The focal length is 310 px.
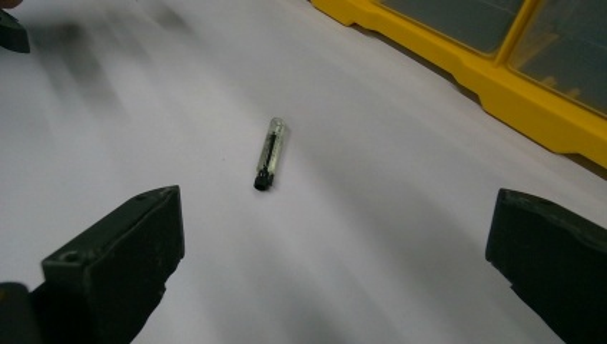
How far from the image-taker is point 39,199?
0.610 feet

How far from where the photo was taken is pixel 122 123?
22.0 cm

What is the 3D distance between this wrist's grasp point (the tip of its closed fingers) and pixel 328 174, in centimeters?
7.2

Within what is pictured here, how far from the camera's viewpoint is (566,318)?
6.9 centimetres

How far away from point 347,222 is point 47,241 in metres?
0.164

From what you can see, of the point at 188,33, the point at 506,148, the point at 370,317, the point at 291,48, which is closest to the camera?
the point at 370,317

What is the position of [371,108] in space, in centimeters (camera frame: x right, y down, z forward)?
(4.8, -4.5, 21.5)

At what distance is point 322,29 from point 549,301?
25.9cm

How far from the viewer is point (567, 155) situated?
0.604 feet

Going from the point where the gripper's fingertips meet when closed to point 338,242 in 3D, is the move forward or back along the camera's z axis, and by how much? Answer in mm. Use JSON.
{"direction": "forward", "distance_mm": 46}

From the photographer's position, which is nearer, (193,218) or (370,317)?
(370,317)

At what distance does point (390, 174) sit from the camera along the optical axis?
0.182m

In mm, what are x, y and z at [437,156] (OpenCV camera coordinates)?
(82, -10, 188)

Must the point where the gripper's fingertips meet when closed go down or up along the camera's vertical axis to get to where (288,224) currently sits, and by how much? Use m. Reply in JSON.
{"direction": "down", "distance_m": 0.019}

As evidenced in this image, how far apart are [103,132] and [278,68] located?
13.5cm

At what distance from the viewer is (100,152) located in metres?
0.205

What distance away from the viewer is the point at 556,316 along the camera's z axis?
0.071m

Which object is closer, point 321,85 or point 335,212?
point 335,212

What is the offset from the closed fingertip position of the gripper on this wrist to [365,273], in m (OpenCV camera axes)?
(0.022, 0.040, 0.037)

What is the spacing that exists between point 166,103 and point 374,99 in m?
0.152

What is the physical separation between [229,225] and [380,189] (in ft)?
0.281

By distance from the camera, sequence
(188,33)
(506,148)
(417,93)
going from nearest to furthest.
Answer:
(506,148) < (417,93) < (188,33)

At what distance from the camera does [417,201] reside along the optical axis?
6.72 inches

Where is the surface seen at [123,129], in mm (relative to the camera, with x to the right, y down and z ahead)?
(-125, -30, 216)

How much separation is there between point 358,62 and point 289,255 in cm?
16.5

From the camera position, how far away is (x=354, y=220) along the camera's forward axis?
0.166m

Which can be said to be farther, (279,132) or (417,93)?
(417,93)
